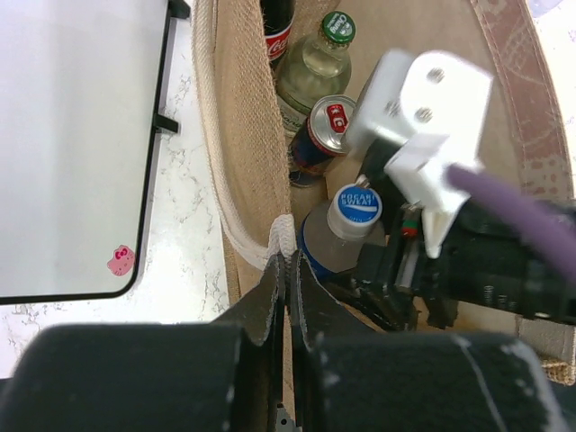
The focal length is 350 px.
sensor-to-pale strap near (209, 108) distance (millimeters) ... 178
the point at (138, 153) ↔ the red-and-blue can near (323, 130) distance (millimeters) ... 192
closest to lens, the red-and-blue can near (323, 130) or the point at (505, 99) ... point at (505, 99)
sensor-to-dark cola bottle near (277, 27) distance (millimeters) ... 276
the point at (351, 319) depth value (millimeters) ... 81
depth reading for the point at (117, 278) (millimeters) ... 332
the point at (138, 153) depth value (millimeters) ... 352
